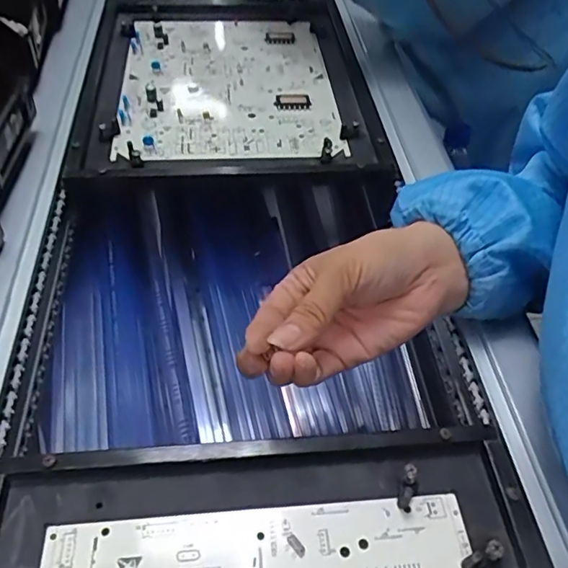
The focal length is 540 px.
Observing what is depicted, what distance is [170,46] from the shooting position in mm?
578

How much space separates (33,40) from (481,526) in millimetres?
551

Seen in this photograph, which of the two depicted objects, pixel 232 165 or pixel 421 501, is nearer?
pixel 421 501

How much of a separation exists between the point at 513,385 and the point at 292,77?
0.39m

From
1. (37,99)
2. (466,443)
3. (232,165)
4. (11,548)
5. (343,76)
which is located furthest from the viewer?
(343,76)

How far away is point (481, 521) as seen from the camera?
27.9 centimetres

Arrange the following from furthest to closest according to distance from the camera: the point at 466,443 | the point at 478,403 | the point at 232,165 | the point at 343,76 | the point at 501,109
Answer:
the point at 501,109
the point at 343,76
the point at 232,165
the point at 478,403
the point at 466,443

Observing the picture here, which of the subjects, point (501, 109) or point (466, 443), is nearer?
point (466, 443)

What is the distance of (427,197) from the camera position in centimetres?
33.9

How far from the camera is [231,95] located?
53.5cm

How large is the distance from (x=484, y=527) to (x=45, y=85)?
19.58 inches

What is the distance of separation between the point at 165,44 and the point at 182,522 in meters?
0.49

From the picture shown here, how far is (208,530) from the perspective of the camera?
27.1 centimetres

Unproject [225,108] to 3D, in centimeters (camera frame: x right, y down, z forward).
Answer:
(-5.6, -16.9, 52.0)

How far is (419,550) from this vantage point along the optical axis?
0.886 ft

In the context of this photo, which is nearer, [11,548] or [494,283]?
[11,548]

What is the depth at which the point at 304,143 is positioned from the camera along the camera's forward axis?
49.7cm

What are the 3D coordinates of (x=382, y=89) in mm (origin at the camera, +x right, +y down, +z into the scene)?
(99, -196, 544)

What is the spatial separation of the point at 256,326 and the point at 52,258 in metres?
0.19

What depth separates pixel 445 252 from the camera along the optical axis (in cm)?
32.2

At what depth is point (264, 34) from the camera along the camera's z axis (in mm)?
613

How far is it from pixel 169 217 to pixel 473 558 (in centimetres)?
36.1

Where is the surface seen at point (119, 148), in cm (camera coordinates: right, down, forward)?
(-14.5, -11.9, 47.8)
